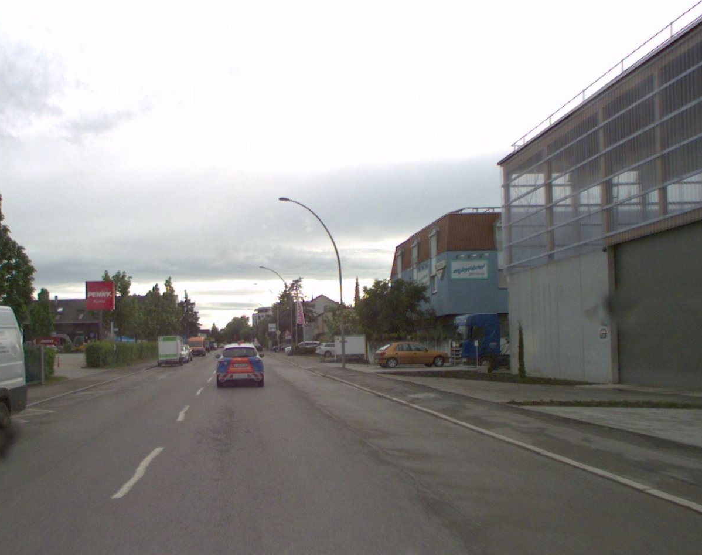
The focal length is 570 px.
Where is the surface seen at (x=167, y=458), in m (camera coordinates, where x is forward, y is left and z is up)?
(7.19, 2.49, -2.41)

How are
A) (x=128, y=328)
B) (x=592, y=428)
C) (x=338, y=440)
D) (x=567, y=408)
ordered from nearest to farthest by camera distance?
(x=338, y=440), (x=592, y=428), (x=567, y=408), (x=128, y=328)

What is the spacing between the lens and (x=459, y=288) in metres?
46.1

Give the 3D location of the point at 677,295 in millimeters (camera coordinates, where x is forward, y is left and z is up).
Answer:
(24378, -11910, -828)

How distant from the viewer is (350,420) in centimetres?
1100

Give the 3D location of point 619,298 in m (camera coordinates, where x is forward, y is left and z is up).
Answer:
(27.54, -11.26, -1.08)

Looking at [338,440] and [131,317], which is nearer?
[338,440]

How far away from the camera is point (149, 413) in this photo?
1241 cm

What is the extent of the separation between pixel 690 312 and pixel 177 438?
69.7 ft

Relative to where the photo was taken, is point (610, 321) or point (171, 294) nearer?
point (610, 321)

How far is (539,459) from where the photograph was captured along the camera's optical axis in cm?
790

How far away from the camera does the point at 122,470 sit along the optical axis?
6.52m

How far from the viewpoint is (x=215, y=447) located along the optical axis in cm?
792

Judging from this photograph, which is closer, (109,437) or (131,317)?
(109,437)

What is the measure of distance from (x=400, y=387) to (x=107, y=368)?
80.1 feet

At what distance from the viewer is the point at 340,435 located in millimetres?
9319

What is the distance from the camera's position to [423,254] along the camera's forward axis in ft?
169

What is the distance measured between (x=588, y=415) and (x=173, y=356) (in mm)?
35031

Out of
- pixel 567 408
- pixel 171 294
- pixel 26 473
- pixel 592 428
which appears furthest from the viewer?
pixel 171 294

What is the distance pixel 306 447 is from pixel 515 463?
9.05 ft

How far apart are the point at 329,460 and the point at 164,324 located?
6061 centimetres

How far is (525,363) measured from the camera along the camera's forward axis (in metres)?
34.4

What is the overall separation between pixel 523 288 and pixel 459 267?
11562mm
